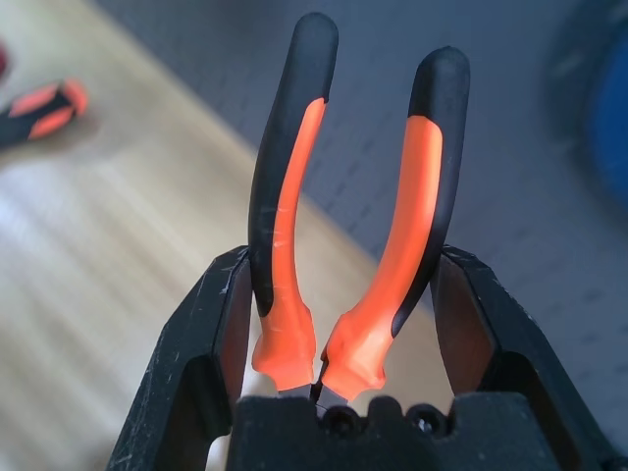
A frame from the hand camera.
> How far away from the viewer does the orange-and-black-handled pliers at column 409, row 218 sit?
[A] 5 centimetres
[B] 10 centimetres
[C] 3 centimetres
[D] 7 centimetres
B
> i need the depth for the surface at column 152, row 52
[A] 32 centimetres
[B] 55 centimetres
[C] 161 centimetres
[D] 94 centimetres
A
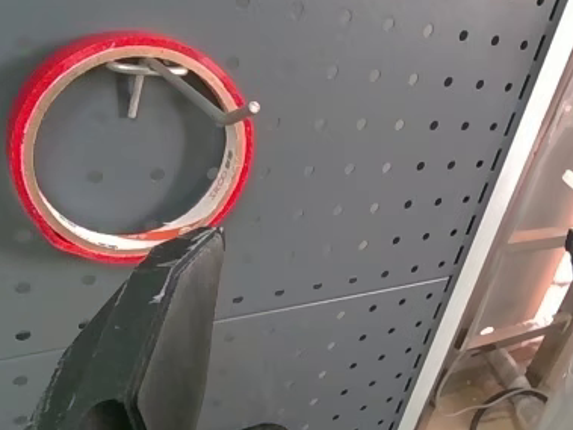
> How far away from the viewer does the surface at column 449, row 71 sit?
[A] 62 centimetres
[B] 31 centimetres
B
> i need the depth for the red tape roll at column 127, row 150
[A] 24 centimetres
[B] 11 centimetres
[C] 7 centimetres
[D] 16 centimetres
A
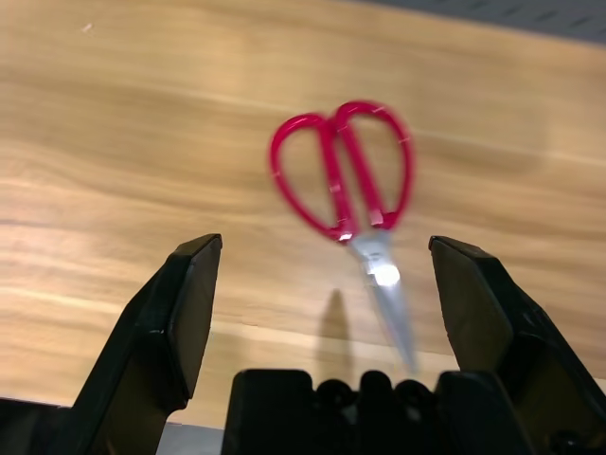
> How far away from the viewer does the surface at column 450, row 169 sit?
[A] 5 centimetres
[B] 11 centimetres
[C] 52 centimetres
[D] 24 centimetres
D
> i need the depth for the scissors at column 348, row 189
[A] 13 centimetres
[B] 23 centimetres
B
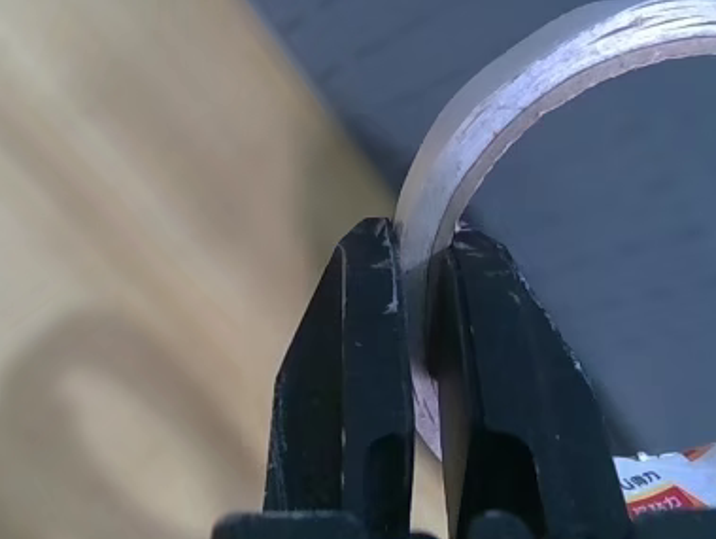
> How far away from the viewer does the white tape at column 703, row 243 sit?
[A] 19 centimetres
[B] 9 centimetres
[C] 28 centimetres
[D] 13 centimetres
C
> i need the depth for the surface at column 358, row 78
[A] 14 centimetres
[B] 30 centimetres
B
